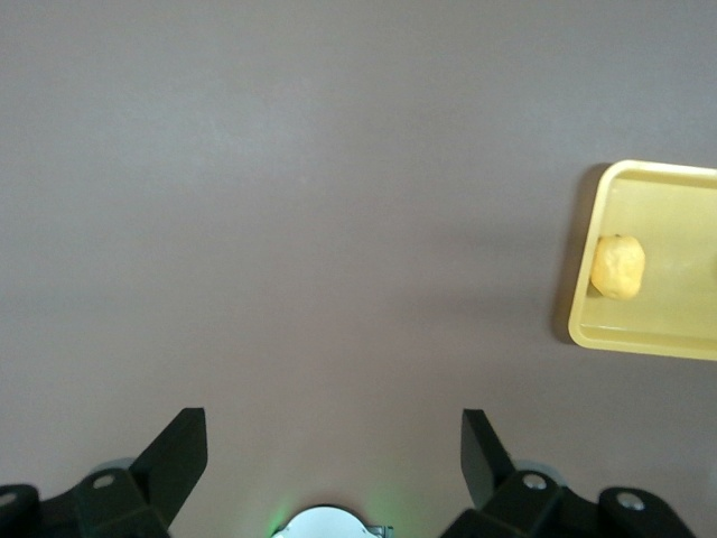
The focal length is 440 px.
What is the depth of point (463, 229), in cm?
60.0
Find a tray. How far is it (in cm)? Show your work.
Pixel: (663, 204)
Endpoints: (641, 352), (660, 164)
Span in the image = sqrt((660 - 641)^2 + (352 - 164)^2) = 189 px
Physical span ≈ 26.1 cm
Depth = focal length * physical span / span in the image = 440 * 26.1 / 189 = 60.8 cm
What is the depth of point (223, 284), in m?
0.622
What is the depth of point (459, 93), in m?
0.562
